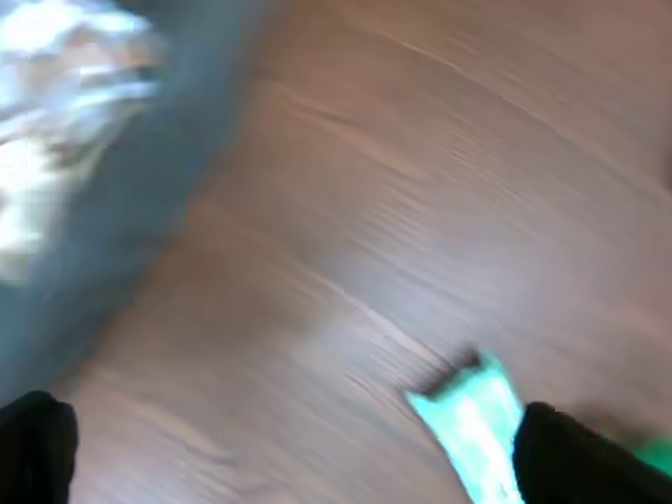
the packet near column 473, row 430 z distance from camera: 43 cm
pixel column 186, row 58 z distance from camera: 41 cm
pixel column 394, row 322 z distance from camera: 45 cm
pixel column 366, row 414 z distance from camera: 44 cm
pixel column 2, row 266 z distance from camera: 39 cm
pixel column 639, row 392 z distance from camera: 46 cm
